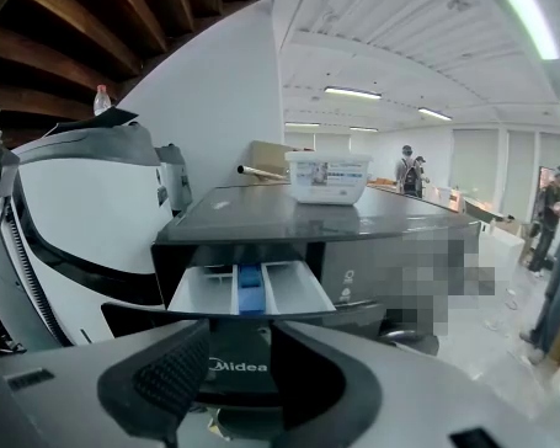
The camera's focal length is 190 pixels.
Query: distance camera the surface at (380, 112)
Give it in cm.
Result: Approximately 454.4 cm.
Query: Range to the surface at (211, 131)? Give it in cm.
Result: Approximately 137.4 cm.
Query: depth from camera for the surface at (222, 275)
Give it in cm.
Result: Approximately 22.0 cm.
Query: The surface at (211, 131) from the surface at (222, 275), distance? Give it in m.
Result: Approximately 1.504 m.
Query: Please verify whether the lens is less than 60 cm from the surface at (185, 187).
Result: No.
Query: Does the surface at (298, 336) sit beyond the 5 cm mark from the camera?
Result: Yes.
